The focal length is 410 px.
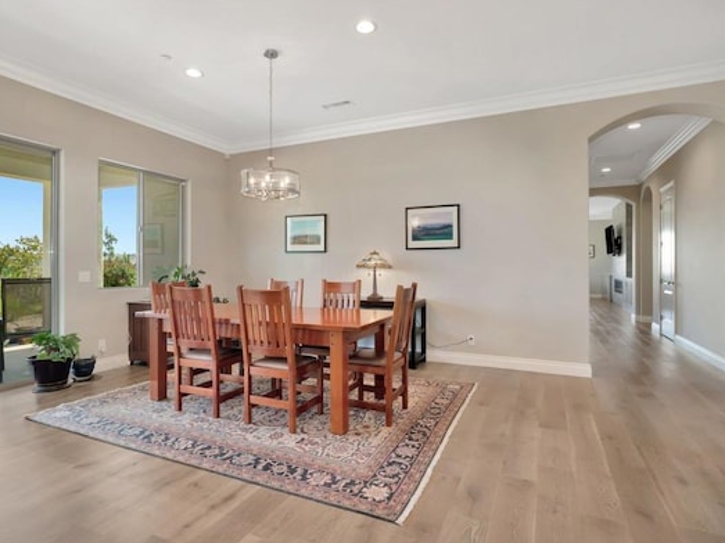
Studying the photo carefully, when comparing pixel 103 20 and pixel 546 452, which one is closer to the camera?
pixel 546 452

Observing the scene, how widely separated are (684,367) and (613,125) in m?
2.72

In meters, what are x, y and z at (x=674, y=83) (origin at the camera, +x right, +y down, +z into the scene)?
(2.87, -1.73, 3.88)

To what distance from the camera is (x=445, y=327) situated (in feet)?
15.7

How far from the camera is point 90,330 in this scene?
4.26 m

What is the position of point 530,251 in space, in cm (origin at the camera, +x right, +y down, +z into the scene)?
(178, -21, 443)

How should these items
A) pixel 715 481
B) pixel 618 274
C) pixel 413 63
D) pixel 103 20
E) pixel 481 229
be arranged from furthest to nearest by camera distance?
pixel 618 274 → pixel 481 229 → pixel 413 63 → pixel 103 20 → pixel 715 481

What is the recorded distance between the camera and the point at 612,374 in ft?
14.0

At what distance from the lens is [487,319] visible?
15.1 feet

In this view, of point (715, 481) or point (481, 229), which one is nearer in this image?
point (715, 481)

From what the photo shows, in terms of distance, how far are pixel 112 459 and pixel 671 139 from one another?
284 inches

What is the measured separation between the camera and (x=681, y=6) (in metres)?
2.89

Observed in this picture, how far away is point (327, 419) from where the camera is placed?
2955 mm

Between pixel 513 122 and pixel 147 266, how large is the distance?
4.57 metres

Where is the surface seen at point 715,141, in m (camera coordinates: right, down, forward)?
(3.94, -1.44, 4.70)

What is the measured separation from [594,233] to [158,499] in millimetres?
15184

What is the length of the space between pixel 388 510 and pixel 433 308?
124 inches

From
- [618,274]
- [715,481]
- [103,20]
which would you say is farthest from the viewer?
[618,274]

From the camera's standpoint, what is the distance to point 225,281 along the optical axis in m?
5.94

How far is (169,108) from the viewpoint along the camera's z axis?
15.4 feet

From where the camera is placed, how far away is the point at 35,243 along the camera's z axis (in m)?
3.92

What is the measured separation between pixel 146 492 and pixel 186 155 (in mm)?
4493
